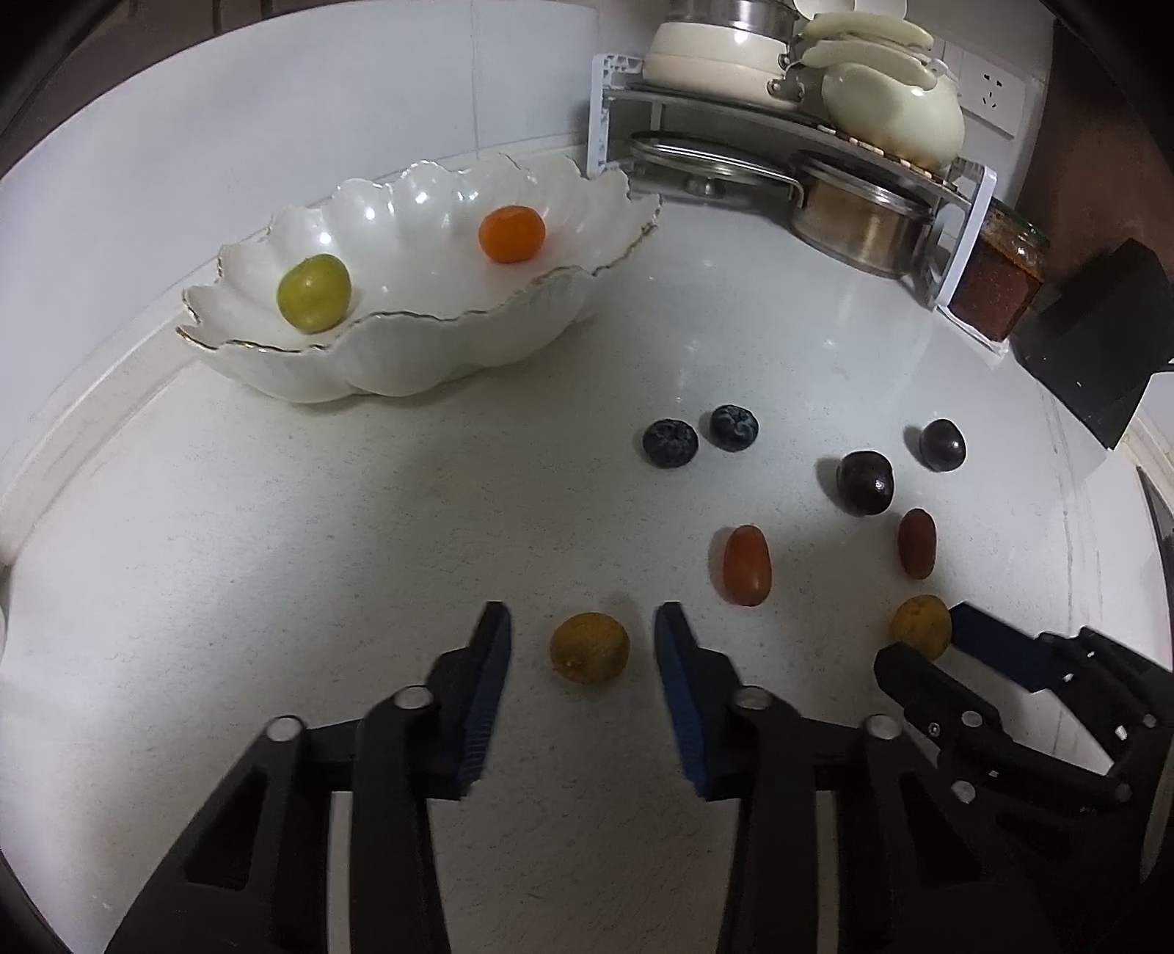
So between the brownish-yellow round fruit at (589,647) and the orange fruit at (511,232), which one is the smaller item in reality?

brownish-yellow round fruit

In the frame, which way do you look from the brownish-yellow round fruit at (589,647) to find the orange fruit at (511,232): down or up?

up

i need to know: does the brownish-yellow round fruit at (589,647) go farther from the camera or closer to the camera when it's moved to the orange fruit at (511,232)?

farther

